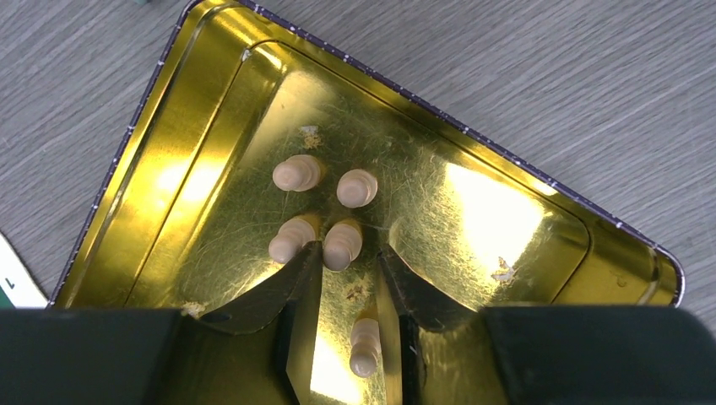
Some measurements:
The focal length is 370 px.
Q1. Tell me which of the surface at x=410, y=273 and the surface at x=467, y=97 is more distant from the lens. Return JSON.
A1. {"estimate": "surface at x=467, y=97"}

Q2. Give me the direct distance from the surface at x=515, y=250 to the surface at x=477, y=58. Answer in mm. Return JSON.
A2. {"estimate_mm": 82}

Q3. Is the surface at x=214, y=282 nearer to the point the photo was taken from than the surface at x=365, y=346? Return JSON.
A3. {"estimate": false}

Q4. Need depth of the surface at x=477, y=58 from the camera. Answer in mm. Return JSON.
A4. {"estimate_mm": 150}

Q5. How far is the surface at x=410, y=273 located from the surface at x=63, y=20? Answer in mm. Return JSON.
A5. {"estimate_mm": 191}

Q6. Find the depth of the surface at x=63, y=20. Answer in mm. Return JSON.
A6. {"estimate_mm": 165}

Q7. Camera distance of the surface at x=515, y=250? Answer in mm. Return JSON.
A7. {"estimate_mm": 156}

